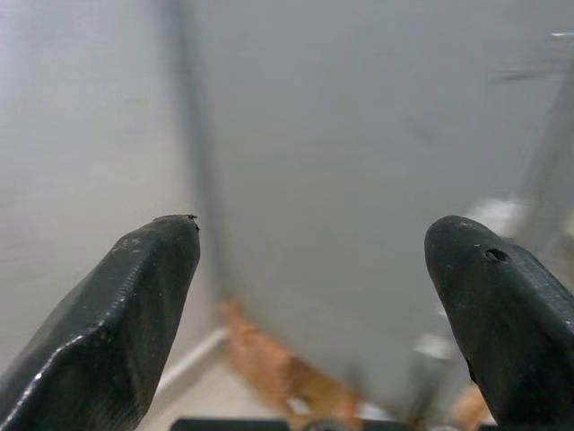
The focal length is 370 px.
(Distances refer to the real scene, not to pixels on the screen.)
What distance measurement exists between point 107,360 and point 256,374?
0.808m

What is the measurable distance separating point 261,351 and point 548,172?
0.614 meters

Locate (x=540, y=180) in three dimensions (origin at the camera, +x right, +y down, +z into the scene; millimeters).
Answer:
(192, -26, 281)

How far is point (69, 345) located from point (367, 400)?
2.098 feet

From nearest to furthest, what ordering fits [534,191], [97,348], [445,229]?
[97,348] < [445,229] < [534,191]

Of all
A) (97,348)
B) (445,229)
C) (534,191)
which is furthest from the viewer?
(534,191)

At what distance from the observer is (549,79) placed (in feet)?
0.805

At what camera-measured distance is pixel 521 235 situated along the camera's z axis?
0.311 meters

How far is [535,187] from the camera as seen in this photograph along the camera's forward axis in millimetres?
285

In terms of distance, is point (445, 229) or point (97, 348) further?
point (445, 229)

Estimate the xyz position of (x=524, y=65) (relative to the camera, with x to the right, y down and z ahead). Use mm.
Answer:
(159, -102, 249)

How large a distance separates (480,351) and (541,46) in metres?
0.247

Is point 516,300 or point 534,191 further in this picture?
point 534,191

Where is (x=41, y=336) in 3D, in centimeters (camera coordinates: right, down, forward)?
(-3.9, 1.9, 5.6)

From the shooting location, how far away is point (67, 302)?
6.2cm

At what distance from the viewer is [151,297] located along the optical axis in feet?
0.225

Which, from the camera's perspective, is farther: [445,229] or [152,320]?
[445,229]

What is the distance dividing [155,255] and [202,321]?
0.725 metres

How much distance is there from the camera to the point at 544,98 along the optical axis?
0.252 metres

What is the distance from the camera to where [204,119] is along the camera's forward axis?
50.6cm

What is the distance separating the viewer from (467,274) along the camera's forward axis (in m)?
0.081

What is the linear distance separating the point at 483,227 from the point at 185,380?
80.6 cm

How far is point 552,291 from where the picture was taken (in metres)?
0.064
